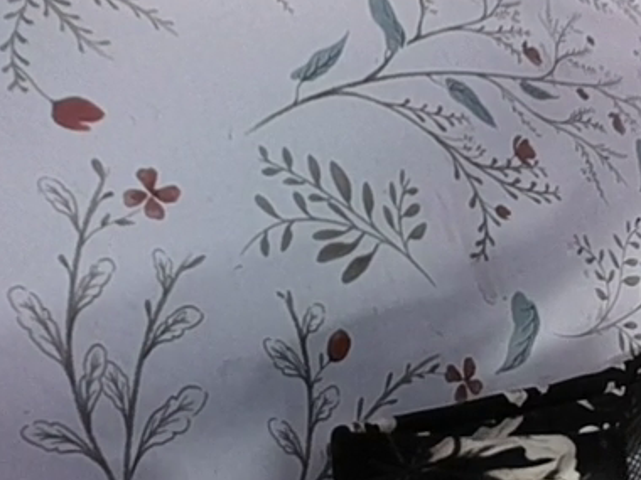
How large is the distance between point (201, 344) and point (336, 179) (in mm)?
56

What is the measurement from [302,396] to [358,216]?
1.95 inches

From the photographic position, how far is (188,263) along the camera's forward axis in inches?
4.91

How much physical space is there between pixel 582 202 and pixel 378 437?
5.48 inches

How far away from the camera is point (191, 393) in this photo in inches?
4.55

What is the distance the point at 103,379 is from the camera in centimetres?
10.8

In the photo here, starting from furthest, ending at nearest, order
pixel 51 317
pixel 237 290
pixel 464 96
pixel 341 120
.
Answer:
pixel 464 96 > pixel 341 120 > pixel 237 290 > pixel 51 317

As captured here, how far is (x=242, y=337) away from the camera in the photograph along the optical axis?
0.125 m

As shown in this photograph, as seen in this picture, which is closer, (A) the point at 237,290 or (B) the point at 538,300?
(A) the point at 237,290

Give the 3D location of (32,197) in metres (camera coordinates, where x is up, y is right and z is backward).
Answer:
(0.009, -0.062, -0.113)

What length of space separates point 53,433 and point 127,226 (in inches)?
1.81

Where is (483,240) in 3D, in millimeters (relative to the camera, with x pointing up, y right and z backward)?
(0, 49, -168)

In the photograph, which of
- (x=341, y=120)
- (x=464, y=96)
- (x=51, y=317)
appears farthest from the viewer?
(x=464, y=96)

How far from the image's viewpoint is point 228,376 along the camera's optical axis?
0.121 metres

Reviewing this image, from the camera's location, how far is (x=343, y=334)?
13.6 cm

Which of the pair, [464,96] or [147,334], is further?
[464,96]

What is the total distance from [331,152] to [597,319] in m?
0.110

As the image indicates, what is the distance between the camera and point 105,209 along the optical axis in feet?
0.393

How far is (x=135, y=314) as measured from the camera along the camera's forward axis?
0.116 m

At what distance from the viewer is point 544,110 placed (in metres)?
0.205

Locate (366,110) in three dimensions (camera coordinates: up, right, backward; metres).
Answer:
(0.037, 0.013, -0.163)

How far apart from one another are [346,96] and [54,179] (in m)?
0.083

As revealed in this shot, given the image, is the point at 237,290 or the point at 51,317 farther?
the point at 237,290
